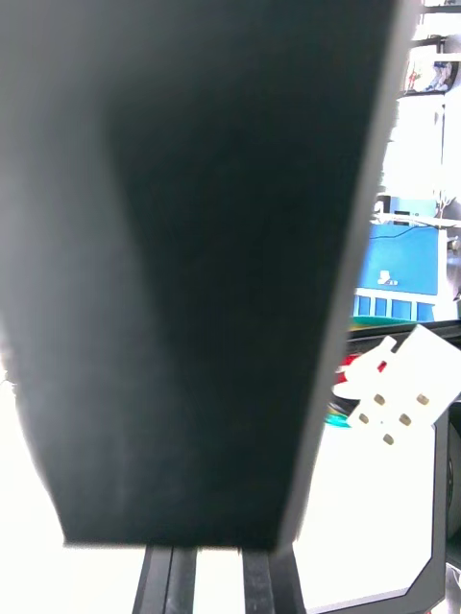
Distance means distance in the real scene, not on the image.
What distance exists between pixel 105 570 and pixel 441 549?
7.85 inches

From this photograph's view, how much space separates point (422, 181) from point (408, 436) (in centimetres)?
305.8

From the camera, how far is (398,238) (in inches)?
98.02

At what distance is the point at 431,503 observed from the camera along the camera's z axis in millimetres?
231

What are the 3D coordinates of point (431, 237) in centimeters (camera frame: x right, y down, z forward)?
(135.2, -46.4, 245.6)

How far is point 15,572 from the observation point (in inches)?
6.35

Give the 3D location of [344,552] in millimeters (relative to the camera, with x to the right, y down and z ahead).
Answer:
(66, 135, 207)

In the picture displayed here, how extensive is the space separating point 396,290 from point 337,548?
2.45 m

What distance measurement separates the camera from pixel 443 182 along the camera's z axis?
2.74m

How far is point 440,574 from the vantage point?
0.23m

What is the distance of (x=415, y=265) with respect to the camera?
7.965ft

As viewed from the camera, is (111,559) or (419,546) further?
(419,546)

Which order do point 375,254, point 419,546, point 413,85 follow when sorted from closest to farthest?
1. point 419,546
2. point 375,254
3. point 413,85

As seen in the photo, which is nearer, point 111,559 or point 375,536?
point 111,559

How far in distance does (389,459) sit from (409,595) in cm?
7.9

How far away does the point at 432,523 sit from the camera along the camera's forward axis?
0.753 feet

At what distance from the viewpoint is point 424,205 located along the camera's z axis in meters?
2.71

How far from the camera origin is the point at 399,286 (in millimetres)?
2416

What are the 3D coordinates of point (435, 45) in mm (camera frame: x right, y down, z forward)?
(1597, -1999, 2837)

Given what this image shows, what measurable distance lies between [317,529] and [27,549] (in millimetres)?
143

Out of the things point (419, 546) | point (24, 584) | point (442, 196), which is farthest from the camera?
point (442, 196)

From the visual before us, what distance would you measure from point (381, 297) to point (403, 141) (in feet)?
4.51

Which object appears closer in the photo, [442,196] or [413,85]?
[442,196]
